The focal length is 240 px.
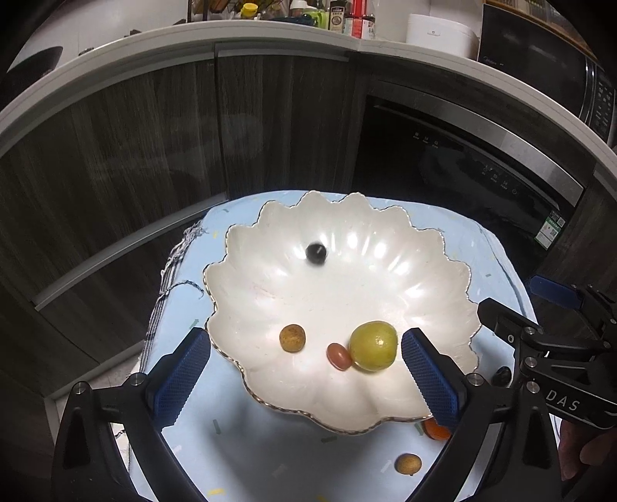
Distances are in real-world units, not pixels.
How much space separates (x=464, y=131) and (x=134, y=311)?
35.90 inches

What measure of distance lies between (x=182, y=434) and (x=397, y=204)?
47.9cm

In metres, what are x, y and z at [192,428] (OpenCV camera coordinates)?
(-0.104, 0.153, 0.162)

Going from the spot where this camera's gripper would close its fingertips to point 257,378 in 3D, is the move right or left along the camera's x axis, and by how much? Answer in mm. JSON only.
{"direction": "left", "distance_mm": 36}

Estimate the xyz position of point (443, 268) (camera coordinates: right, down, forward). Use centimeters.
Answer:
(17.1, 0.7, 25.6)

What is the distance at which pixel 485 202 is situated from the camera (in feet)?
1.341

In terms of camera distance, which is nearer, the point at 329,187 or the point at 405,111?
the point at 405,111

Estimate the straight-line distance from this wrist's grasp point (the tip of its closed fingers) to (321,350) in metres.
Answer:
0.110

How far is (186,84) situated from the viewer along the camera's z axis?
29.1 cm

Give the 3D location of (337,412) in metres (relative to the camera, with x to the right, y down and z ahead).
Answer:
(0.027, 0.119, 0.160)

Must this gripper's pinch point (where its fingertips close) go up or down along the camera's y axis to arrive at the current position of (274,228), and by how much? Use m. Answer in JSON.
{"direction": "up", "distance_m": 0.077}

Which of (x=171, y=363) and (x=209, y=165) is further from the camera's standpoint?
(x=209, y=165)

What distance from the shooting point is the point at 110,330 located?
0.469 meters

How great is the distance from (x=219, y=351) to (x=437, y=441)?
8.89 inches

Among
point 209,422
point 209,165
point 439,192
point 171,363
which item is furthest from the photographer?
point 439,192

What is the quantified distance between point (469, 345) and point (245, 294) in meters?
0.233

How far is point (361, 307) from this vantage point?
0.266 meters

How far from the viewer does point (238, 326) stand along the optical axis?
20.8cm

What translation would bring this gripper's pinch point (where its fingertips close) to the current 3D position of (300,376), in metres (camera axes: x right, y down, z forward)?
(-0.003, 0.071, 0.072)

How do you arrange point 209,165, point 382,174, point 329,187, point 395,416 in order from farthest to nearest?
1. point 329,187
2. point 382,174
3. point 209,165
4. point 395,416

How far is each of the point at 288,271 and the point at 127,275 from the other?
0.420 metres

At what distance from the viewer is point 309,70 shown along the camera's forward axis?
41.6 centimetres

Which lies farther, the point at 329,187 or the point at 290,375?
the point at 329,187

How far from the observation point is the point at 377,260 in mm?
307

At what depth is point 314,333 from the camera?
239 millimetres

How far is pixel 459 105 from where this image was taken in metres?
0.345

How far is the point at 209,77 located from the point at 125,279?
0.470 meters
